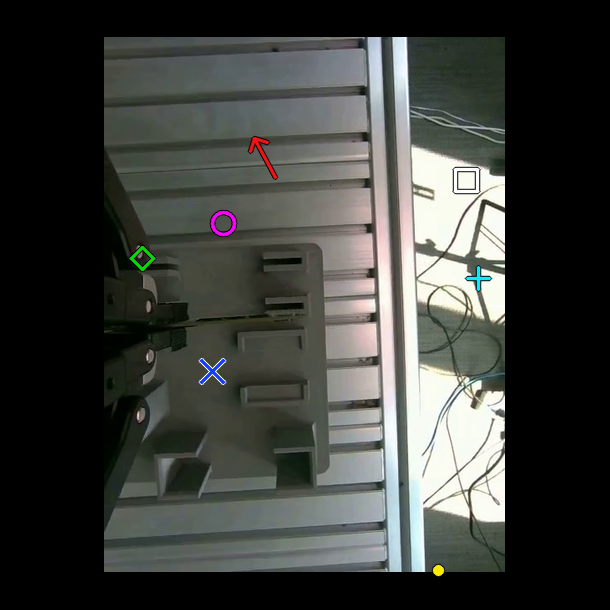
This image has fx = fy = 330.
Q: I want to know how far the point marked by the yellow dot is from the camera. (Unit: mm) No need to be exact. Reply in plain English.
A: The point marked by the yellow dot appears at a camera distance of 1214 millimetres.
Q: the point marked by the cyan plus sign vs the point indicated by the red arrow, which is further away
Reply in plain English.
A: Between the point marked by the cyan plus sign and the point indicated by the red arrow, the greater distance from the camera belongs to the point marked by the cyan plus sign.
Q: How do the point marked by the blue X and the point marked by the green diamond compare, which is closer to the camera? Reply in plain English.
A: When the point marked by the blue X and the point marked by the green diamond are compared by distance to the camera, the closer is the point marked by the green diamond.
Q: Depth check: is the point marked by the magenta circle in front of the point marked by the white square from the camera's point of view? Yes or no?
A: Yes.
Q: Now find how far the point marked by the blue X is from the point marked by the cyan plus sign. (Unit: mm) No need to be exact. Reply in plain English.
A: The point marked by the cyan plus sign and the point marked by the blue X are 1106 millimetres apart.
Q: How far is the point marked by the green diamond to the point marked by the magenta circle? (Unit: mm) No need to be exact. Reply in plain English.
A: The distance from the point marked by the green diamond to the point marked by the magenta circle is 195 millimetres.
